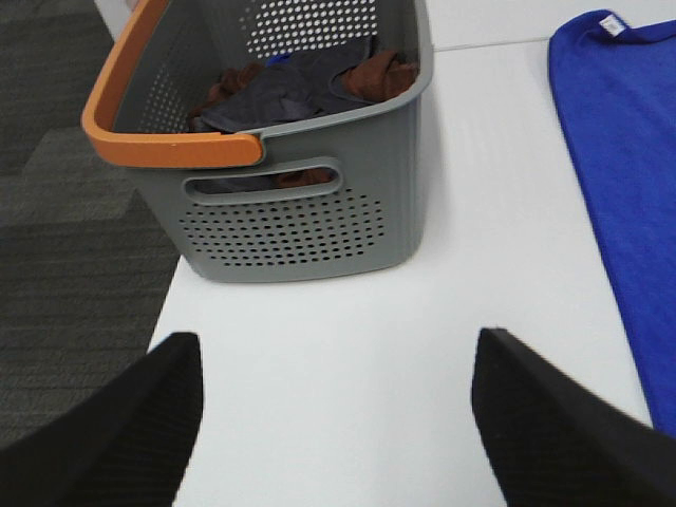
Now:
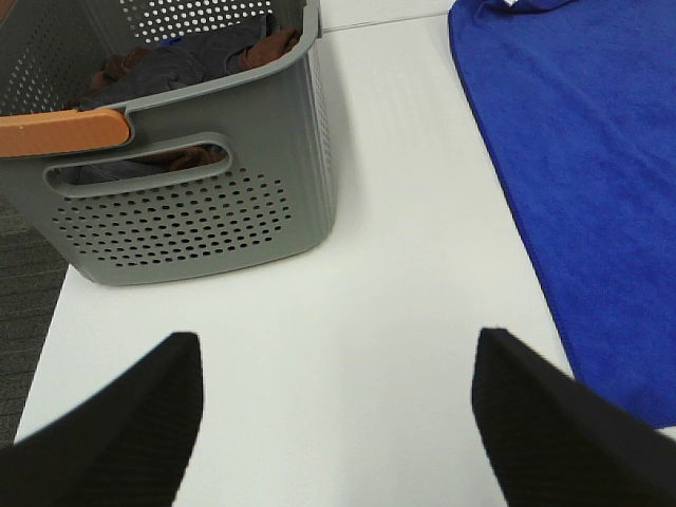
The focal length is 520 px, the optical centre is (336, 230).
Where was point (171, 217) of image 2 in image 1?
[280, 226]
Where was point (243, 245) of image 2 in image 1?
[337, 256]
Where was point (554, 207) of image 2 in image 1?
[644, 246]
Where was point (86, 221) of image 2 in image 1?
[207, 224]
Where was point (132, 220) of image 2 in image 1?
[246, 227]
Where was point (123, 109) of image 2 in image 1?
[259, 134]
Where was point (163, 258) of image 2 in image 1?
[265, 261]
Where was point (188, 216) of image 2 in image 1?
[294, 227]
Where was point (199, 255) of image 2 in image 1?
[297, 261]
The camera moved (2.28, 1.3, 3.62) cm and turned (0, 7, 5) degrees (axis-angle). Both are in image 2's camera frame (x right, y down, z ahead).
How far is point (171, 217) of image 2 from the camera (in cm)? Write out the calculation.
In image 1: (280, 226)
Lens distortion: small
With the camera's turn undone = (280, 226) rotated by (0, -7, -5) degrees = (214, 234)
Parallax in x = 214 - 171 = 43 px
Pixels from centre = 214 - 336 = -122 px
Depth = (focal length * move right - pixels from centre * move ahead) / parallax = (520 * 2.28 - (-122) * 3.62) / 43 = (1185.6 - (-441.64)) / 43 = 1627.24 / 43 = 37.8 cm
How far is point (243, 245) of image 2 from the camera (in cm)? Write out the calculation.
In image 1: (337, 256)
Lens distortion: small
With the camera's turn undone = (337, 256) rotated by (0, -7, -5) degrees = (276, 259)
Parallax in x = 276 - 243 = 33 px
Pixels from centre = 276 - 336 = -60 px
Depth = (focal length * move right - pixels from centre * move ahead) / parallax = (520 * 2.28 - (-60) * 3.62) / 33 = (1185.6 - (-217.2)) / 33 = 1402.8 / 33 = 42.5 cm
